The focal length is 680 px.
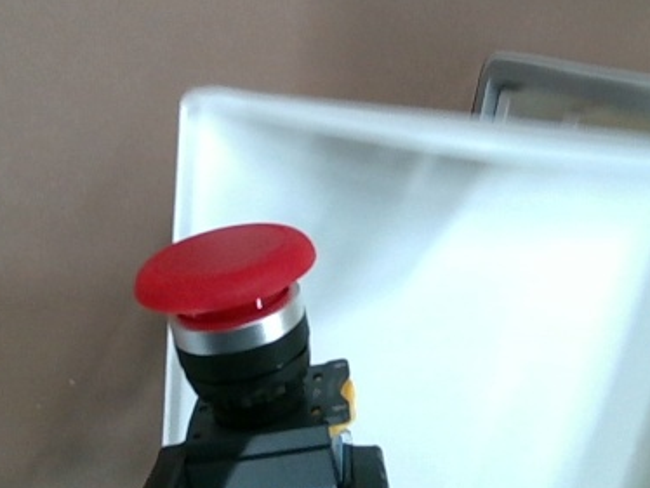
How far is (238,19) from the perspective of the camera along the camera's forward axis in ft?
1.090

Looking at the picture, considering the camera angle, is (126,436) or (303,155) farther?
(126,436)

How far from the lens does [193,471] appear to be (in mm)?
147

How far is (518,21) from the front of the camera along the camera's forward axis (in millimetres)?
357

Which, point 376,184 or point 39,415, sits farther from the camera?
point 39,415

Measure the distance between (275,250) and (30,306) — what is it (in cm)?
27.3

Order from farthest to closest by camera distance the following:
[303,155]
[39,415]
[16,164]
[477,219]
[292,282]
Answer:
[39,415]
[16,164]
[477,219]
[303,155]
[292,282]

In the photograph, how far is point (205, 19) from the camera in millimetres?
330

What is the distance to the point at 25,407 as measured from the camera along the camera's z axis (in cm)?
39.3

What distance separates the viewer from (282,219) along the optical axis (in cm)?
22.3

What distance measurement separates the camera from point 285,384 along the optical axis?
14.8cm

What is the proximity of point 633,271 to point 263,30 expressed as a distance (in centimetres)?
20.6

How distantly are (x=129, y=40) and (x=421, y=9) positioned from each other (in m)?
0.149

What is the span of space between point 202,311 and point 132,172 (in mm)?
235

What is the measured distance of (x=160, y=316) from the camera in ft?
1.268

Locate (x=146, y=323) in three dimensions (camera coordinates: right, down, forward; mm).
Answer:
(-103, 46, 386)

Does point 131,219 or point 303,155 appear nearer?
point 303,155

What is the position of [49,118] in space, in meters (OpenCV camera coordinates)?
(-0.138, -0.063, 0.334)

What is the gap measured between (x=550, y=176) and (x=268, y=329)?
152mm

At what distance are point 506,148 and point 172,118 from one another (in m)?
0.189

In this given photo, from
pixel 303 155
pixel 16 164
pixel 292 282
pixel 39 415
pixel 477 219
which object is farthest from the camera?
pixel 39 415

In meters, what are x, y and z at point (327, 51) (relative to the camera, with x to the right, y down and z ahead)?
(0.001, -0.100, 0.346)

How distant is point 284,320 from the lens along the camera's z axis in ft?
0.468
